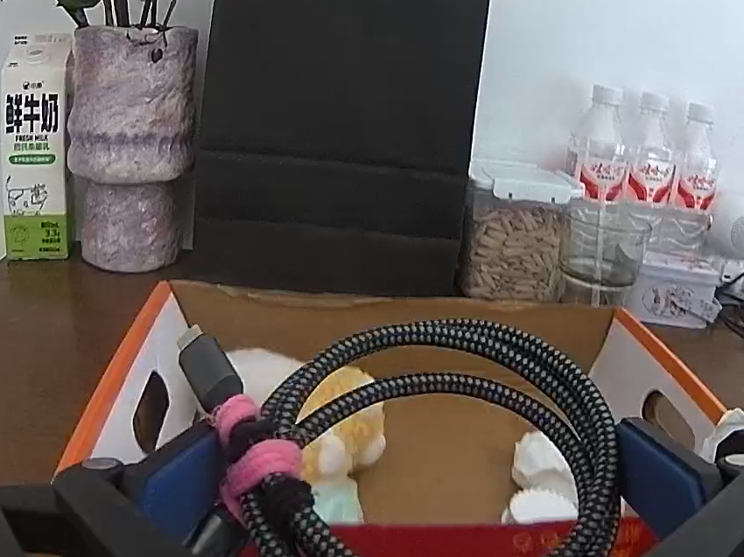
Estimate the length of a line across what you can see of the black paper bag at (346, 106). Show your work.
True span ≈ 25.2 cm
Edges: (203, 89), (473, 122)
Apparent span = √((473 − 203)² + (122 − 89)²) = 272 px
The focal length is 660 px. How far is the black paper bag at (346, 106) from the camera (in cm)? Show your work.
Distance = focal length × true span / apparent span = 660 × 25.2 / 272 = 61.1 cm
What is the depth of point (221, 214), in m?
0.60
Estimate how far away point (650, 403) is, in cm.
41.8
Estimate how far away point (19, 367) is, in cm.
41.4
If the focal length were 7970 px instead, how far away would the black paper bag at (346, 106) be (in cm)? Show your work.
Distance = focal length × true span / apparent span = 7970 × 25.2 / 272 = 738.4 cm
